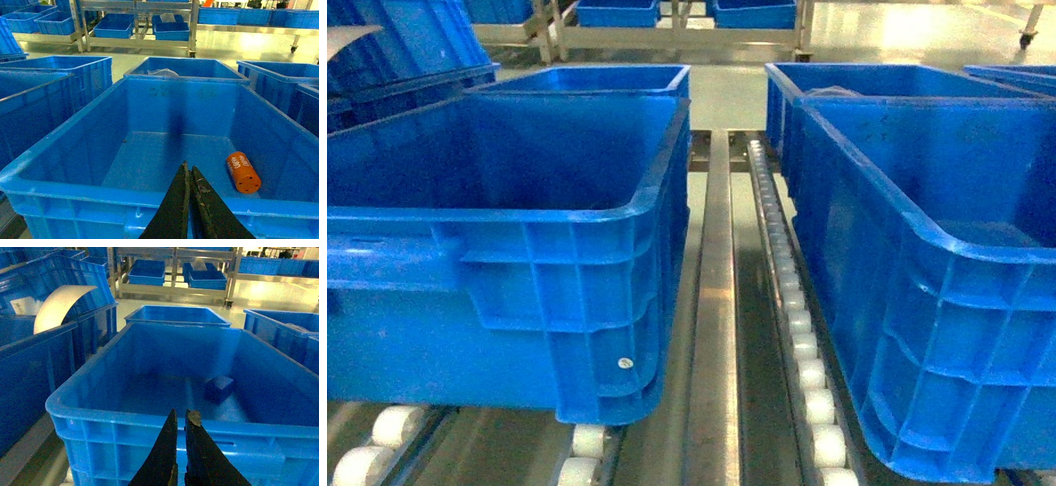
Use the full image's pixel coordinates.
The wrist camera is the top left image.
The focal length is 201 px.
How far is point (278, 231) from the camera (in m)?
0.149
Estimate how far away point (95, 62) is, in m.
0.785
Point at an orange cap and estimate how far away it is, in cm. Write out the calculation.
Position in the image: (243, 172)
Opposite edges: (233, 153), (253, 193)
Size in pixels = √((253 − 233)² + (193 − 153)²) = 45 px
True size ≈ 8.2 cm
Depth = focal length × true size ÷ size in pixels = 201 × 8.2 ÷ 45 = 36.6 cm
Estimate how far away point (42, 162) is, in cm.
19.6
